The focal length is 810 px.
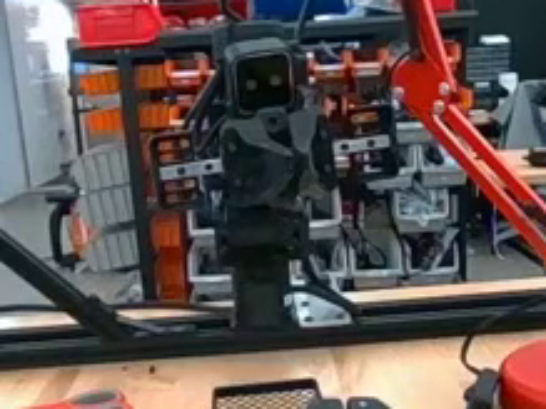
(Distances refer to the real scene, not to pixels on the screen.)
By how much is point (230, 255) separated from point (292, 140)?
217 mm

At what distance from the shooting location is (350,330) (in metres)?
0.761

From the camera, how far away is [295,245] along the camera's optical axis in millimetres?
762

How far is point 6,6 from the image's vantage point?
510.3cm

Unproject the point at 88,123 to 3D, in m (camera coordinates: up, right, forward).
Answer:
(0.279, -0.653, 2.892)

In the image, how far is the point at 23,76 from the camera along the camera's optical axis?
514.0 cm

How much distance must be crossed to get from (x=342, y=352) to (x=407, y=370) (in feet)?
0.244

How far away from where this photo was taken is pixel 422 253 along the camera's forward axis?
243.3cm

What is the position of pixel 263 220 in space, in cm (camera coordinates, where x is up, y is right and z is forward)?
(-1.7, -1.0, 75.5)

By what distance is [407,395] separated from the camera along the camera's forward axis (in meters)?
0.633

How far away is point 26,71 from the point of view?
513.3cm

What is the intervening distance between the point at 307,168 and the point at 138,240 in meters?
2.258

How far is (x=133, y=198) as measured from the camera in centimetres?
277.4

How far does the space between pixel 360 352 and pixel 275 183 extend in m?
0.235

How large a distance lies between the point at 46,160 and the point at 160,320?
4.560 meters

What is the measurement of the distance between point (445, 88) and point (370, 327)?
23.7cm

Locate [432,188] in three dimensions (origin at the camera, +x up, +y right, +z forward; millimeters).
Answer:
(41, 453, 2326)

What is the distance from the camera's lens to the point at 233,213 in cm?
73.9
